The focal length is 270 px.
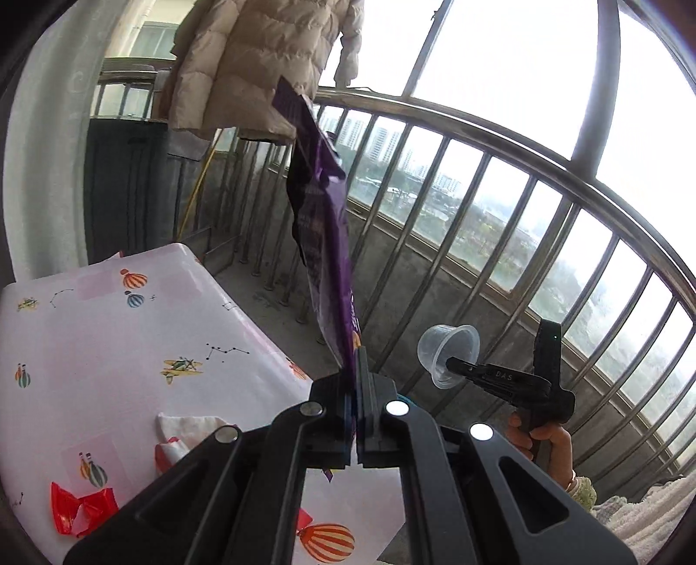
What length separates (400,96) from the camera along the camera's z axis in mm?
927

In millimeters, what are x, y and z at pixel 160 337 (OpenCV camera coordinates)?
(-316, 77, 365)

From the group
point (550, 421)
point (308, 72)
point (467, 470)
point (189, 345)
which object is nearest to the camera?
point (467, 470)

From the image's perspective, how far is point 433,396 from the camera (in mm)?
1033

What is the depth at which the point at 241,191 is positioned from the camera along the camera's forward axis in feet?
4.779

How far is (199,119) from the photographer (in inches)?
22.80

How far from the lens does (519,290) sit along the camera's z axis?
74.8 centimetres

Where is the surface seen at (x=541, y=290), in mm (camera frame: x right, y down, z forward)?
(631, -4, 703)

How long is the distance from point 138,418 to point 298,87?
35.01 inches

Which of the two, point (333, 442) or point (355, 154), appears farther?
point (355, 154)

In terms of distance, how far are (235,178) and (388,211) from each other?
3.660 feet

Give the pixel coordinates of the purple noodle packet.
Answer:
(324,244)

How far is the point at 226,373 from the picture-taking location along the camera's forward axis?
0.369 meters

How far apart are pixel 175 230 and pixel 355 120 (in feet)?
4.088

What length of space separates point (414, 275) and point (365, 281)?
0.210m

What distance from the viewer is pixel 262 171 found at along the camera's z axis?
1330 mm

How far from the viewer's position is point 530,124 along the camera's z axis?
0.669 metres

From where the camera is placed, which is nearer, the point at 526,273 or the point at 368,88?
the point at 526,273
